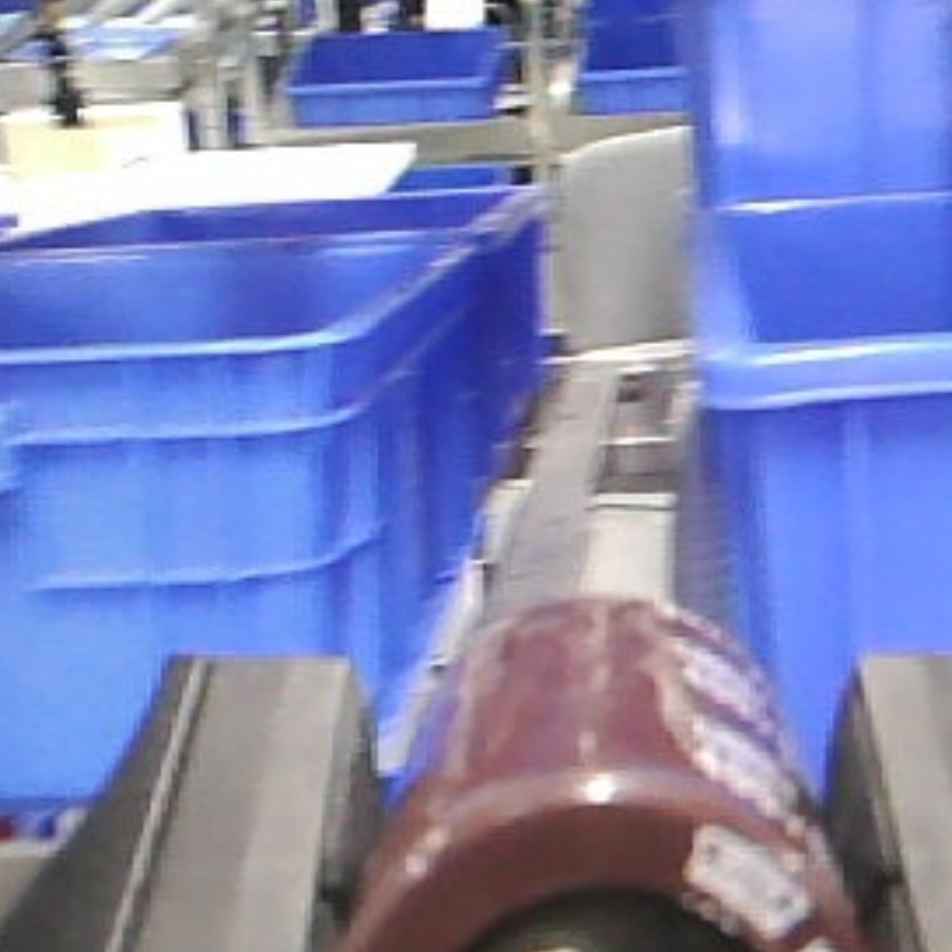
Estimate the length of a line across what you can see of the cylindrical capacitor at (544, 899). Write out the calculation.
Physical size: about 2.7 cm
Opposite edges: (358, 899), (848, 899)
Size in pixels = 848 - 358 = 490 px
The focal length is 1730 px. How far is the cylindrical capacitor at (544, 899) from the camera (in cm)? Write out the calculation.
Depth = focal length * physical size / size in pixels = 1730 * 2.7 / 490 = 9.5 cm
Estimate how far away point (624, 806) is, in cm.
9.6
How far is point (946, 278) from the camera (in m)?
0.878
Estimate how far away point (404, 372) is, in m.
0.653
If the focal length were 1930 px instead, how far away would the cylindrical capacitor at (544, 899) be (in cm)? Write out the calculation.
Depth = focal length * physical size / size in pixels = 1930 * 2.7 / 490 = 10.6 cm
